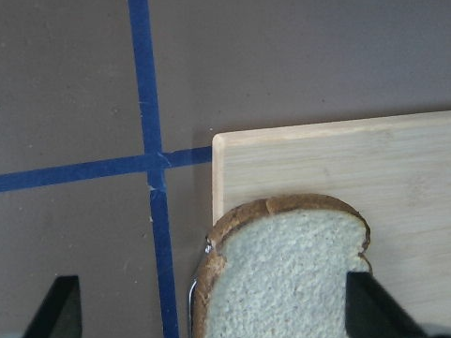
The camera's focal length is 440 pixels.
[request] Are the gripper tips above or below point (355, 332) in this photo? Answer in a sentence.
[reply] The gripper tips appear above point (355, 332) in the photo.
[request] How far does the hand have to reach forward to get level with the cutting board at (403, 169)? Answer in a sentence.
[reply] Only counting the approach direction, the cutting board at (403, 169) is forward of the fingertip plane by 0.10 metres.
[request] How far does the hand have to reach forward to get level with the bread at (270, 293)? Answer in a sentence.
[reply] Only counting the approach direction, the bread at (270, 293) is forward of the fingertip plane by 0.08 metres.
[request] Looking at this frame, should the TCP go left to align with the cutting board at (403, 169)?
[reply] No.
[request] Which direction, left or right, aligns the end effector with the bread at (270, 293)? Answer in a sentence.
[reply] To center on the bread at (270, 293), the arm must translate right.
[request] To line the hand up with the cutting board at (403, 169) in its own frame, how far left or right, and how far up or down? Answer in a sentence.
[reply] The gripper should go 0.12 metres to the right and 0.02 metres up.
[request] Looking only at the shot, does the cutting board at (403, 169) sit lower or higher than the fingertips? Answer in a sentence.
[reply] In the shot, the cutting board at (403, 169) appears higher than the fingertips.
